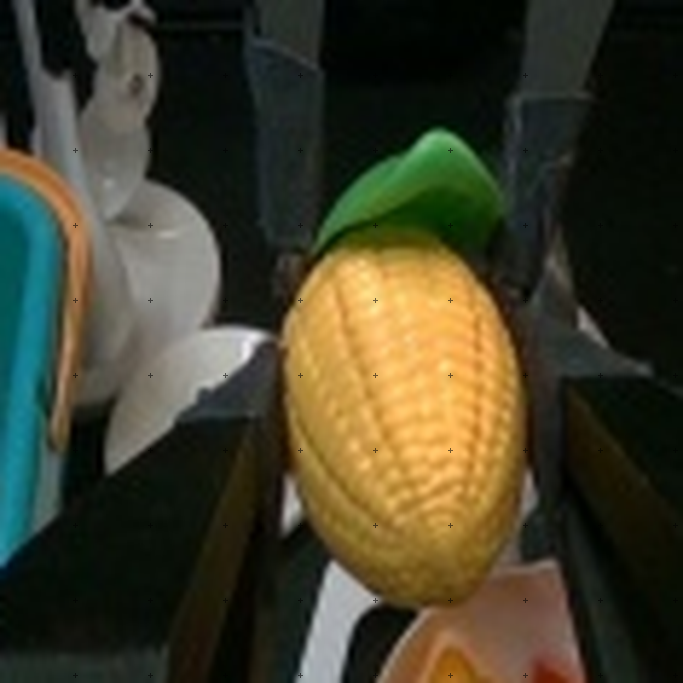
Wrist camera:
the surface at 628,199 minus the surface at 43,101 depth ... 0.154 meters
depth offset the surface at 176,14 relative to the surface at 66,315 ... 0.391 meters
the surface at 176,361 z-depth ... 0.465 meters
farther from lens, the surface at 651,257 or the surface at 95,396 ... the surface at 651,257
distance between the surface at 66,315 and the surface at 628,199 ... 0.385 meters
